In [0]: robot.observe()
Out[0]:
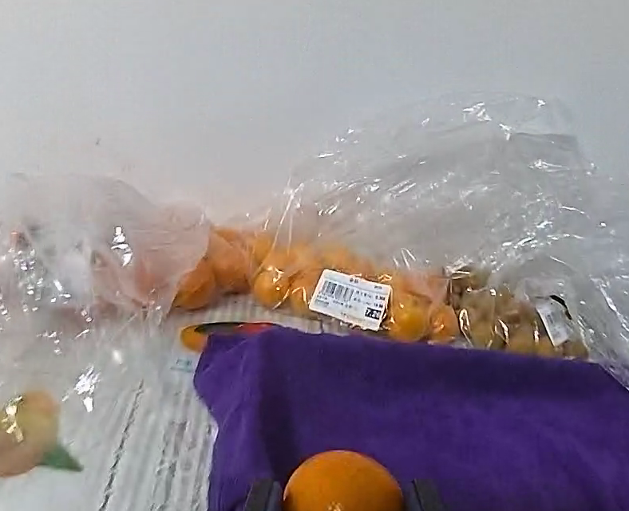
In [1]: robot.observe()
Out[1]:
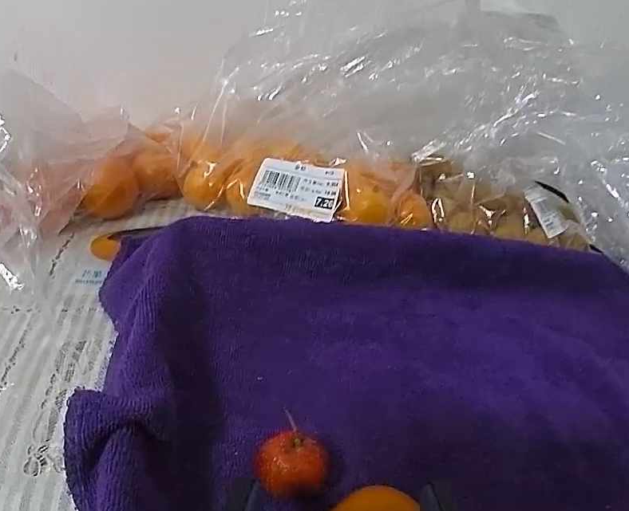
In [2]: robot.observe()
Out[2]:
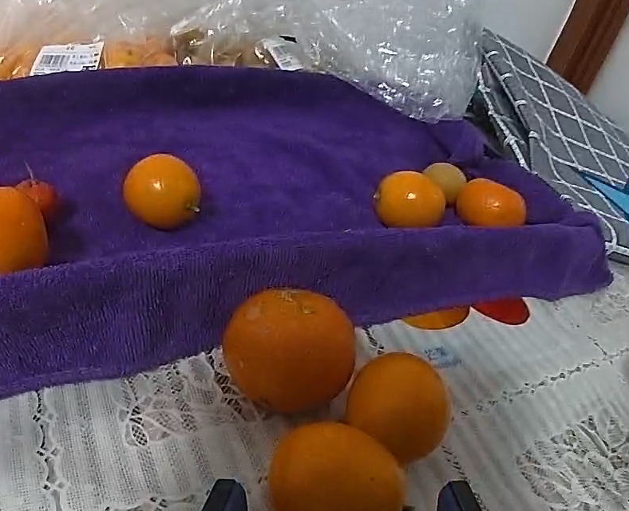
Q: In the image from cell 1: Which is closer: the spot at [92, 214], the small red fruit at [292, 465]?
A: The small red fruit at [292, 465]
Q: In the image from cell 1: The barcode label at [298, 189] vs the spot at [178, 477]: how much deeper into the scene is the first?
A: About 0.176 m
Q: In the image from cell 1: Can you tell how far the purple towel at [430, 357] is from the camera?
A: About 0.217 m
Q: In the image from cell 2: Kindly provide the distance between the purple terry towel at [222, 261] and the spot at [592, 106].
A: About 0.550 m
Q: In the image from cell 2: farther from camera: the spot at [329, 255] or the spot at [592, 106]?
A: The spot at [592, 106]
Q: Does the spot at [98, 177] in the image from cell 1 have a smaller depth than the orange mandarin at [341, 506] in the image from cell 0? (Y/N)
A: N
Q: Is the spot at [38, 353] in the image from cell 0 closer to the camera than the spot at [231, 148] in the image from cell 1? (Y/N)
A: Y
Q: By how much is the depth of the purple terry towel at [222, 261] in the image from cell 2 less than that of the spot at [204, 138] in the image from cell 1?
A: 0.185 m
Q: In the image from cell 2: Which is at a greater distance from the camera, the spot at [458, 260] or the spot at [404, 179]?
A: The spot at [404, 179]
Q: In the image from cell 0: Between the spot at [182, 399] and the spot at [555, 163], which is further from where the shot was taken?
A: The spot at [555, 163]
